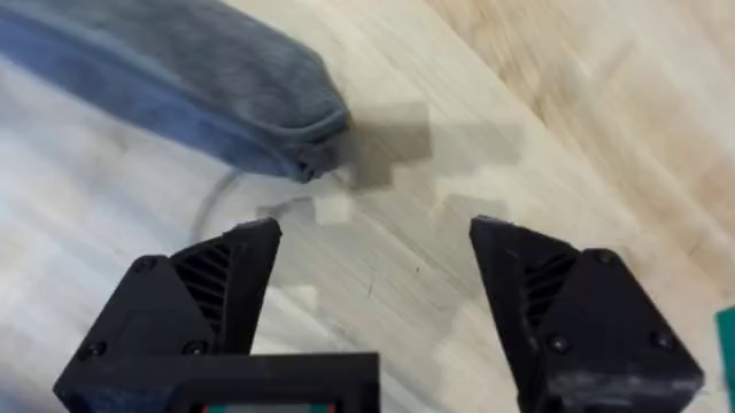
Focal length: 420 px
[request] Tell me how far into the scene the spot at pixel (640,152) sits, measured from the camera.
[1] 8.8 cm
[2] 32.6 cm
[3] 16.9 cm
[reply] [2] 32.6 cm
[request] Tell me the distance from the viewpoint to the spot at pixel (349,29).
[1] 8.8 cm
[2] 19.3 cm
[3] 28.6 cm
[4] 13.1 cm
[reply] [3] 28.6 cm
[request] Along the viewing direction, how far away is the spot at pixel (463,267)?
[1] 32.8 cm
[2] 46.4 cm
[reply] [1] 32.8 cm
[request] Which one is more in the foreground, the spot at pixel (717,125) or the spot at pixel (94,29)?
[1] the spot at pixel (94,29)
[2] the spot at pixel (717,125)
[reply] [1] the spot at pixel (94,29)
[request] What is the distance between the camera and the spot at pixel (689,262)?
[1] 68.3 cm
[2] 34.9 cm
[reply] [2] 34.9 cm
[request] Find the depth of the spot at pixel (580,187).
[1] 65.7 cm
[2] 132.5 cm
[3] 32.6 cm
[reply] [3] 32.6 cm
